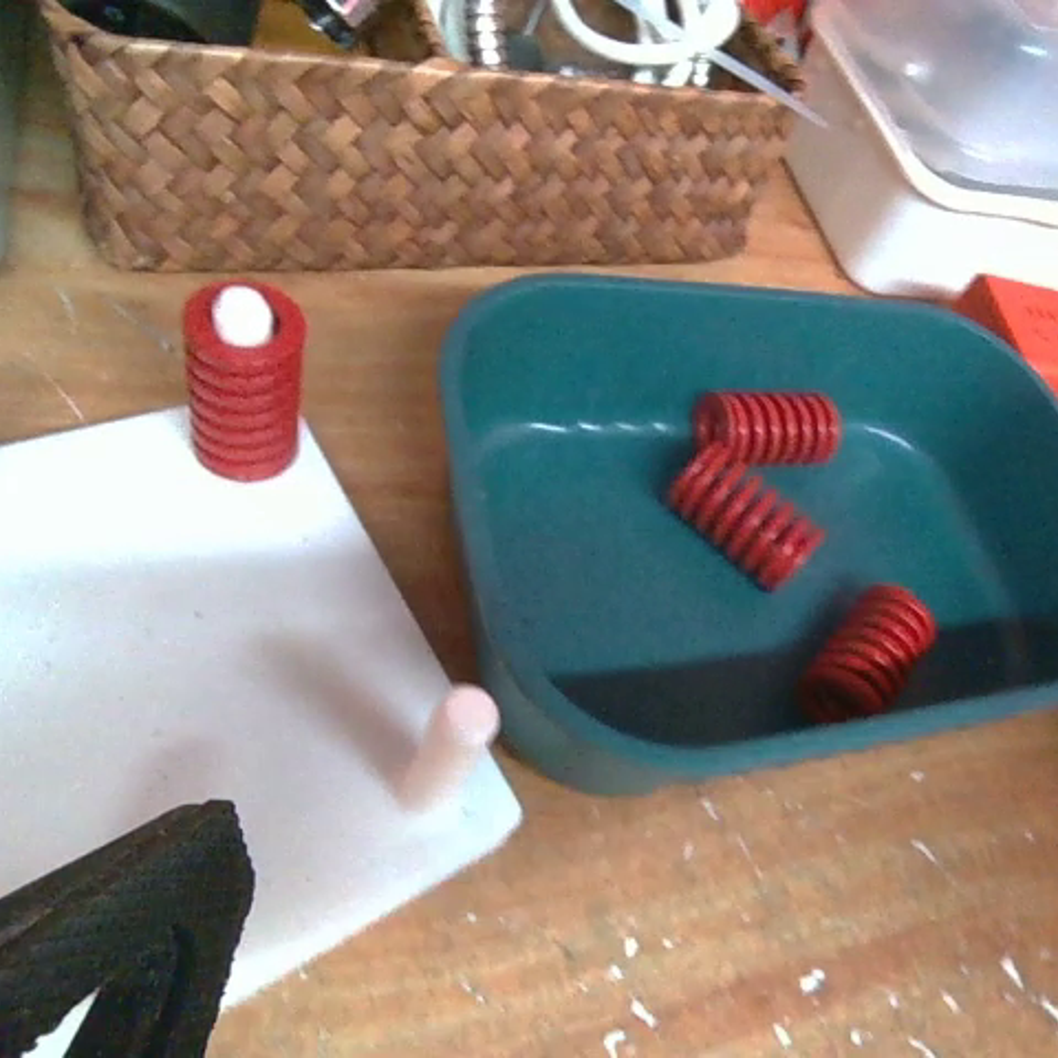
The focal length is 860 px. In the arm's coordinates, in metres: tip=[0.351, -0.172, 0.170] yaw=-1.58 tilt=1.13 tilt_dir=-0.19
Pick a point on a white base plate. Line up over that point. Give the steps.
White base plate: pixel (126, 640)
Where the gripper would land: (439, 1029)
Gap right in the picture ≈ -0.095 m
Gap up in the picture ≈ 0.081 m
Picture right, in the arm's axes = (cos(yaw), sin(yaw)) = (cos(-1.58), sin(-1.58)) = (-0.009, -1.000)
Picture up, in the arm's axes = (-sin(yaw), cos(yaw)) = (1.000, -0.009)
Move = gap right × picture right + gap up × picture up = -0.095 × (-0.009, -1.000) + 0.081 × (1.000, -0.009) = (0.082, 0.094) m
Target = tip + move = (0.351, -0.172) + (0.082, 0.094) = (0.433, -0.078) m
Length of the move = √(0.082² + 0.094²) = 0.125 m
Lined up before the move (within 0.02 m)? 0.125 ≥ 0.02, so no
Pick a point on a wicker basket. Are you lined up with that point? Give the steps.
Wicker basket: pixel (413, 155)
Where the gripper would land: (439, 1029)
Gap right in the picture ≈ -0.056 m
Gap up in the picture ≈ 0.248 m
Picture right, in the arm's axes = (cos(yaw), sin(yaw)) = (cos(-1.58), sin(-1.58)) = (-0.009, -1.000)
Picture up, in the arm's axes = (-sin(yaw), cos(yaw)) = (1.000, -0.009)
Move = gap right × picture right + gap up × picture up = -0.056 × (-0.009, -1.000) + 0.248 × (1.000, -0.009) = (0.249, 0.054) m
Target = tip + move = (0.351, -0.172) + (0.249, 0.054) = (0.600, -0.118) m
Length of the move = √(0.249² + 0.054²) = 0.255 m
Lined up (within 0.02 m)? 0.255 ≥ 0.02, so no
